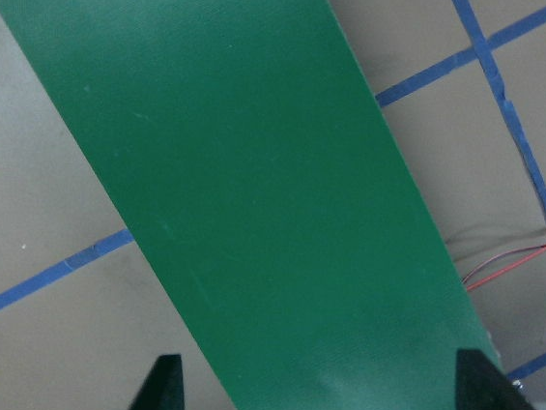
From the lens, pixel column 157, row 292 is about 325 mm away.
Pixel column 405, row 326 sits 259 mm from the camera.
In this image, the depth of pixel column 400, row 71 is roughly 305 mm.
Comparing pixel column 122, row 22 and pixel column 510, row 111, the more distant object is pixel column 510, row 111.
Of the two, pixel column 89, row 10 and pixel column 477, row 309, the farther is pixel column 477, row 309.
